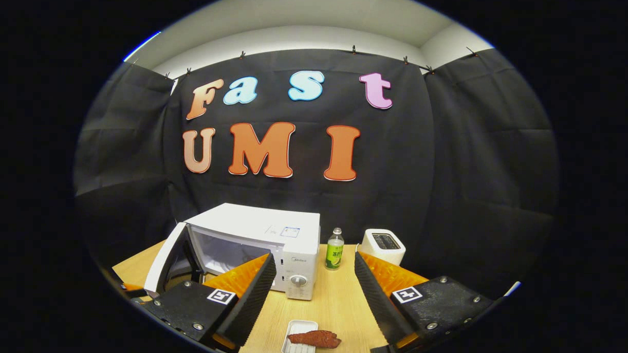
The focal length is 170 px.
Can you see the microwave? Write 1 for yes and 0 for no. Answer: 1
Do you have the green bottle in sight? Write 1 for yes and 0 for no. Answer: 1
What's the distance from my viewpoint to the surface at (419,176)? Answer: 803 mm
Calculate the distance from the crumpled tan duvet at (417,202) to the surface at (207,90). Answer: I don't see any crumpled tan duvet in this image.
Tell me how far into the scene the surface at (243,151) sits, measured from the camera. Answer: 818 mm
